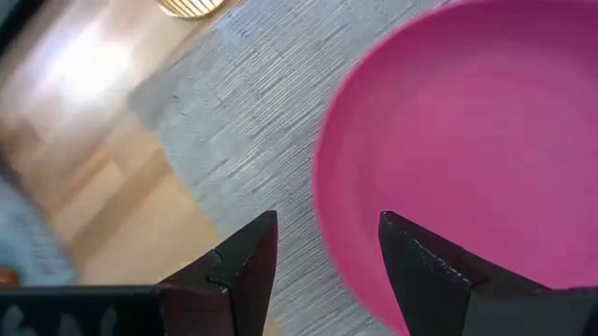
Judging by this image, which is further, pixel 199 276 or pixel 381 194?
pixel 381 194

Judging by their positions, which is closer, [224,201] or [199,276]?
[199,276]

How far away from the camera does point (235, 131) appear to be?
0.220m

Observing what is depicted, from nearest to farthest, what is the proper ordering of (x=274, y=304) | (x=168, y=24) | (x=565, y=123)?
(x=565, y=123)
(x=274, y=304)
(x=168, y=24)

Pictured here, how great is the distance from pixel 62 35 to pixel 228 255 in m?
0.307

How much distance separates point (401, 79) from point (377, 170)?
0.056 metres

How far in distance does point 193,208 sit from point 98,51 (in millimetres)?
161

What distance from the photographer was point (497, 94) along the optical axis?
0.563 feet

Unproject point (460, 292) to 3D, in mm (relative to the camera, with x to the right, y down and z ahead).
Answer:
(32, 25, 61)

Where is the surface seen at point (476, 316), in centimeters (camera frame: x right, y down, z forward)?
(3.3, 2.7, 5.6)

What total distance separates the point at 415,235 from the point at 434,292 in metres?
0.017

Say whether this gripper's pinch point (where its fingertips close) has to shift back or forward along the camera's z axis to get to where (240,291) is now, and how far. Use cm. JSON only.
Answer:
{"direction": "back", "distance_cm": 4.6}

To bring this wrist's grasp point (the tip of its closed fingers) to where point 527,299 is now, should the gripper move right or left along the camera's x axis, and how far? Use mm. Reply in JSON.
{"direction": "right", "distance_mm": 24}

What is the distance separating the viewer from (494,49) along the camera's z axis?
0.167m

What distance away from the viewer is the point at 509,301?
4.8 centimetres

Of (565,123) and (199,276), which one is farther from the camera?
(565,123)

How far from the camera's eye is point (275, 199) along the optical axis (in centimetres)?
21.1

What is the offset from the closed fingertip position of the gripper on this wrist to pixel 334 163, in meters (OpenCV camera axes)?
(0.009, -0.023, 0.067)

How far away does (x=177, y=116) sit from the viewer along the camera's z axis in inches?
9.16

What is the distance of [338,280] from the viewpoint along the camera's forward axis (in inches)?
7.72

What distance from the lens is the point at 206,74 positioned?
229 mm

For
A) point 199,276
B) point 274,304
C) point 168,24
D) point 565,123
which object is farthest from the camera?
point 168,24

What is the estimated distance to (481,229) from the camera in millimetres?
174

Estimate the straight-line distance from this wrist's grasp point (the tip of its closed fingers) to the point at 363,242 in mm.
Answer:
74

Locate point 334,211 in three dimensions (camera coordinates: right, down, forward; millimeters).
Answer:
(19, 23, 174)

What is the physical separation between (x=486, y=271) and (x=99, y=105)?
0.954 ft

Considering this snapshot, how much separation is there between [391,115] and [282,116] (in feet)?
0.242
